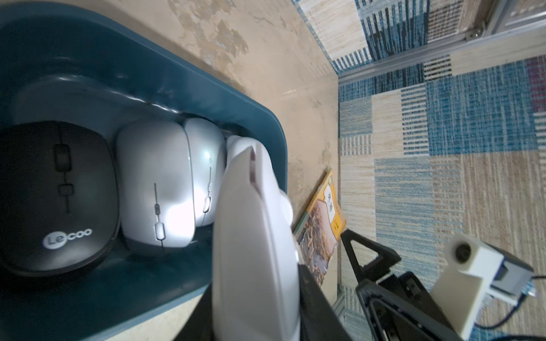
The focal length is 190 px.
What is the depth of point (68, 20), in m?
0.095
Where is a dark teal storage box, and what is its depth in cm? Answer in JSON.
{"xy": [84, 74], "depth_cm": 13.5}
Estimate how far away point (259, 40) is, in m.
0.319
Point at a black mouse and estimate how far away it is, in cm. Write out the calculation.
Pixel: (59, 201)
Edge pixels: (59, 121), (59, 276)
Size in pixels = 276 - 121 = 155 px
True size: about 8.9 cm
Depth = focal length * true size / size in pixels = 190 * 8.9 / 155 = 10.9 cm
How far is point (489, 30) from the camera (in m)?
0.480
